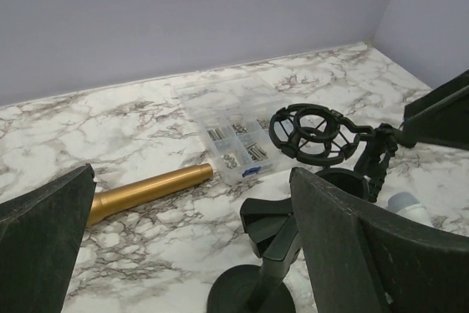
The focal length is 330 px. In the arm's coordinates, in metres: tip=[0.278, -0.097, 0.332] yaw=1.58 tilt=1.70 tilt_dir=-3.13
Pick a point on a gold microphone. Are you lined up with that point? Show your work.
Gold microphone: at (111, 202)
Spot straight below the gripper: below the picture
Offset right in the picture: about -0.103 m
Offset up in the picture: about 0.178 m
Picture right, in the arm's axes = (cos(yaw), sin(yaw)) = (cos(1.58), sin(1.58)) = (-0.009, 1.000)
Picture up, in the arm's axes = (-sin(yaw), cos(yaw)) = (-1.000, -0.009)
Move = offset right * picture right + offset up * picture up = -0.103 * (-0.009, 1.000) + 0.178 * (-1.000, -0.009) = (-0.177, -0.105) m
Target = tip + move = (0.278, -0.097) + (-0.177, -0.105) = (0.101, -0.202) m
Distance to move = sqrt((-0.177)^2 + (-0.105)^2) = 0.206 m
Lined up (within 0.02 m)? 0.206 >= 0.02, so no
